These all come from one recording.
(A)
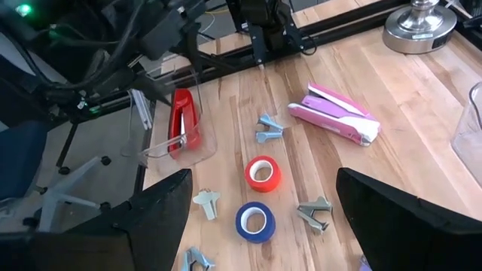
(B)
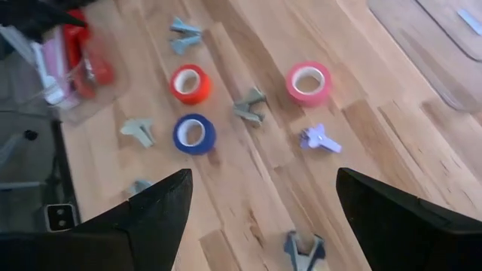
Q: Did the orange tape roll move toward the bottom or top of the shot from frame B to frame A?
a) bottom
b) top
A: a
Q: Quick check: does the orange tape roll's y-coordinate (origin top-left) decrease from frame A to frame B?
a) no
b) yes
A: b
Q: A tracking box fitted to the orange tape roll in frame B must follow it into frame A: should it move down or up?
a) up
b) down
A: b
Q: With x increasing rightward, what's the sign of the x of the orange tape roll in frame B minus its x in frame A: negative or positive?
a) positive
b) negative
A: b
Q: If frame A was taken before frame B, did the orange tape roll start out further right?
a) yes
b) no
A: a
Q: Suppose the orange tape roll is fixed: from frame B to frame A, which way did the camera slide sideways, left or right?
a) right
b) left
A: b
